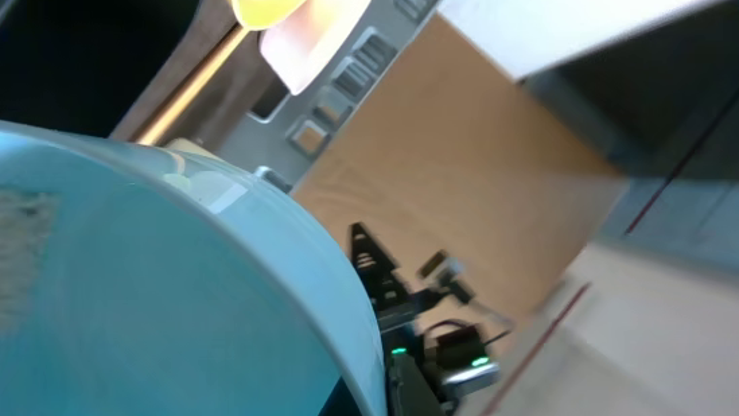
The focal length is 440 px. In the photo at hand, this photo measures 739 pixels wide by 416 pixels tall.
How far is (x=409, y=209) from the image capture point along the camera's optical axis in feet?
3.52

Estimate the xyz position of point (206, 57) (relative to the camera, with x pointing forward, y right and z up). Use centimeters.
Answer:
(29.6, -10.9, 10.1)

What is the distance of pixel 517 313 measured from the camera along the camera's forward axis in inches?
44.49

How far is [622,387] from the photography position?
1.33m

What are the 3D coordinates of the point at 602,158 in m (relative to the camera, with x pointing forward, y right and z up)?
(1.109, 0.594, 0.127)

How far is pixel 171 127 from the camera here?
1.067 feet

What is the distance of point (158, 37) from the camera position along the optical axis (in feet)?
0.48

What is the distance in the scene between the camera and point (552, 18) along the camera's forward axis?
764 millimetres

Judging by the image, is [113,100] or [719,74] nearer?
[113,100]

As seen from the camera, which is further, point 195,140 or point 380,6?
point 380,6

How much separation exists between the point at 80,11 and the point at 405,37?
385 mm

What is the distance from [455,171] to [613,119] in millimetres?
438

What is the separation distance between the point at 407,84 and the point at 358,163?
0.717 feet

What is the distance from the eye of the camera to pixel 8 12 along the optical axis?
0.444 feet

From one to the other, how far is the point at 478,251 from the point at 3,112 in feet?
3.43

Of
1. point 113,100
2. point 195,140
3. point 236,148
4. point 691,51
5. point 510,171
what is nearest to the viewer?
point 113,100

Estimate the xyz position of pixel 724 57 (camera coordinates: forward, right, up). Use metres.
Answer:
(1.548, 1.270, 0.539)

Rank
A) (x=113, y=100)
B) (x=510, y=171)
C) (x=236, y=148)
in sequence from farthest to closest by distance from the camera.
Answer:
(x=510, y=171), (x=236, y=148), (x=113, y=100)

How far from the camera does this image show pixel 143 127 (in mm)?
278

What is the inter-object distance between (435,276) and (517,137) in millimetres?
698

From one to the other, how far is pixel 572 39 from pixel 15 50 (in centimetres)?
83.6

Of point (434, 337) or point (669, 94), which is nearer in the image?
point (434, 337)

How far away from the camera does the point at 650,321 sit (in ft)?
4.67
